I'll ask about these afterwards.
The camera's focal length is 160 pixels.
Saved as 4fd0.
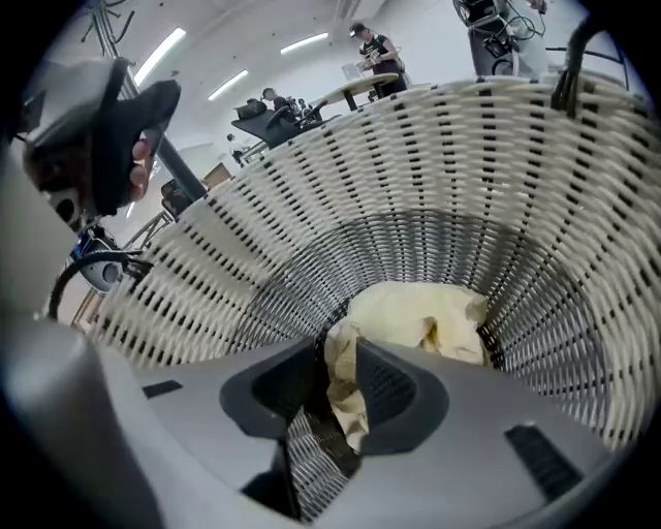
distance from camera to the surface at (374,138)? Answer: I'd estimate 0.137m.
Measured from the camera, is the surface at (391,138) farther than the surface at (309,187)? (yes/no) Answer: no
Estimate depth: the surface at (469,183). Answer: About 0.114m.
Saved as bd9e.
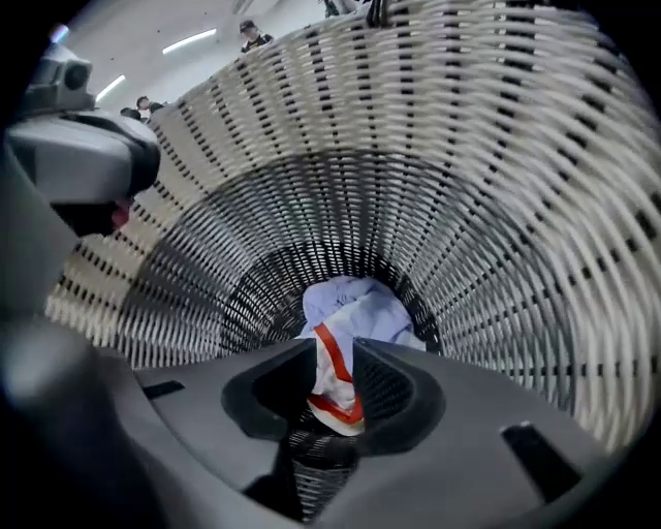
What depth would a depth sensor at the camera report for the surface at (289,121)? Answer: The surface at (289,121) sits about 0.136m away.
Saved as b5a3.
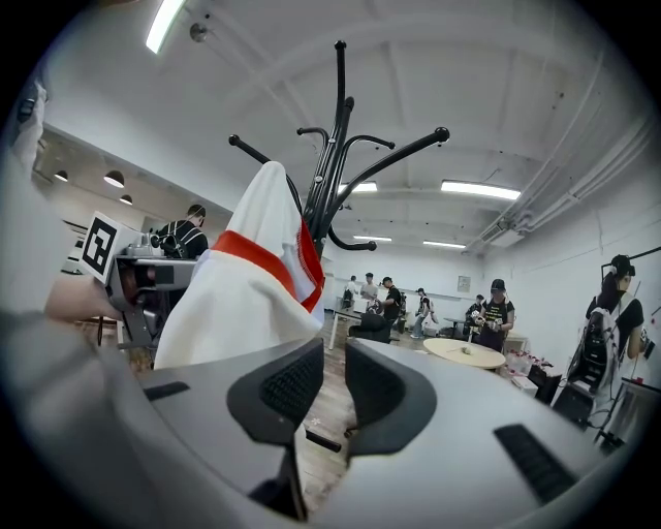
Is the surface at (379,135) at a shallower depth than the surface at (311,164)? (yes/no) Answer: yes
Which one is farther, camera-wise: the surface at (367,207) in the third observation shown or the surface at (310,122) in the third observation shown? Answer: The surface at (367,207) in the third observation shown, I'd say.
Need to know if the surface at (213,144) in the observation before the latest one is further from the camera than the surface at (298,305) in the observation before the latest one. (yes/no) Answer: no
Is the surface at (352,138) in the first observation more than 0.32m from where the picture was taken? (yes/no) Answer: no
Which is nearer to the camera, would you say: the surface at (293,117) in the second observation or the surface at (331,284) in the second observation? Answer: The surface at (293,117) in the second observation, it seems.
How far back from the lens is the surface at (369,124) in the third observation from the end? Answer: Somewhere near 0.128m.
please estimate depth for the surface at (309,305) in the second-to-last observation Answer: Looks like 0.322m.
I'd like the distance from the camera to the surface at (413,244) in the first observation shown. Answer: Maybe 0.214m.
